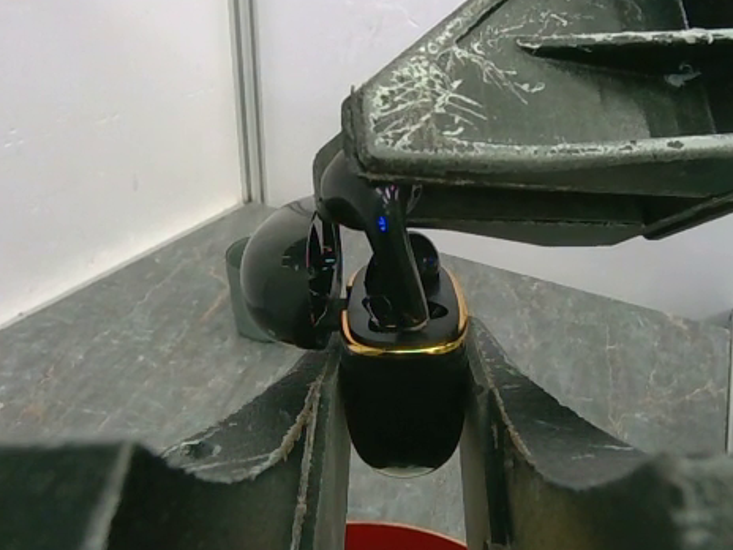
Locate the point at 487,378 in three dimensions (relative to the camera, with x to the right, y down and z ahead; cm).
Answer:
(2.1, 1.8, 10.6)

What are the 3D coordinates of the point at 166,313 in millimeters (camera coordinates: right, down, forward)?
(-221, 43, 709)

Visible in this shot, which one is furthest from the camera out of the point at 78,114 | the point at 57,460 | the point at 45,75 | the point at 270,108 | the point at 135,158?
the point at 270,108

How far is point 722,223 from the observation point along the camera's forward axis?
2.283 feet

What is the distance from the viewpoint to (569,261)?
79.7cm

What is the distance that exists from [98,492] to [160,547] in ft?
0.035

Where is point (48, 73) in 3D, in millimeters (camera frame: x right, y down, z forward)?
(-342, -218, 684)

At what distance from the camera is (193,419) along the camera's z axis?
1.845 feet

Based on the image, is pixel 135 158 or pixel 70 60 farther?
pixel 135 158

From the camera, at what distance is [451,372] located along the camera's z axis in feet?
0.366

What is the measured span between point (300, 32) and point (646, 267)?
1.864 ft

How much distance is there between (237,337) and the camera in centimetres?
67.1

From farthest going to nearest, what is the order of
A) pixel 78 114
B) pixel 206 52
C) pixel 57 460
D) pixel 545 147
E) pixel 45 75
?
pixel 206 52 → pixel 78 114 → pixel 45 75 → pixel 545 147 → pixel 57 460

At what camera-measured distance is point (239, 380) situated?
61.1 centimetres

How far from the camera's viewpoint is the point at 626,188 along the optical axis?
105mm

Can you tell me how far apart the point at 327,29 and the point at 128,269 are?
41.2cm

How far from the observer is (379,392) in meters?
0.113

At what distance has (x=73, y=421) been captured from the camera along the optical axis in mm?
560

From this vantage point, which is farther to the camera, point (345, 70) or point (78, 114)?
point (345, 70)

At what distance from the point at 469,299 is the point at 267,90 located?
1.487 ft

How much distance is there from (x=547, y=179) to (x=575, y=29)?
30 millimetres

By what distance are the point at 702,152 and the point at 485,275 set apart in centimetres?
70.5

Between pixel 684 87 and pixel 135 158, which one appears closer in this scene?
pixel 684 87
